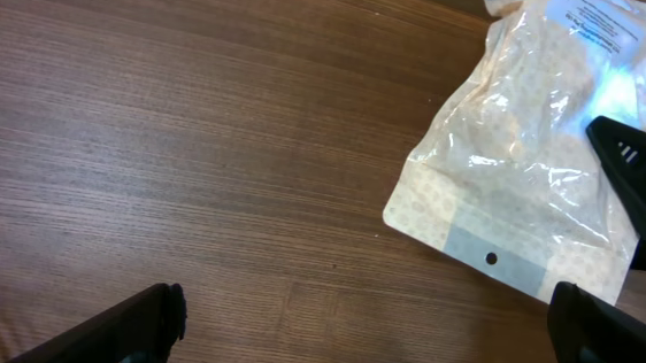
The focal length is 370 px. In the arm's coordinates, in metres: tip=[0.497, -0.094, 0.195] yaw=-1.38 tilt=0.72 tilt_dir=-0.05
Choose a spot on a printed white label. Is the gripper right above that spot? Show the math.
Printed white label: at (594, 21)
Spot straight below the gripper: (308, 275)
Offset right in the picture ≈ 0.161 m
Offset up in the picture ≈ 0.156 m
Picture right, in the arm's axes = (cos(yaw), sin(yaw)) = (cos(-1.38), sin(-1.38)) = (0.190, -0.982)
Picture up, in the arm's axes = (-sin(yaw), cos(yaw)) = (0.982, 0.190)
Move = offset right * picture right + offset up * picture up = 0.161 * (0.190, -0.982) + 0.156 * (0.982, 0.190) = (0.184, -0.128) m
Goal = tip + move = (0.497, -0.094) + (0.184, -0.128) = (0.681, -0.222) m
Distance to move = sqrt(0.184^2 + (-0.128)^2) = 0.224 m
Lined up (within 0.02 m)? 0.224 >= 0.02, so no
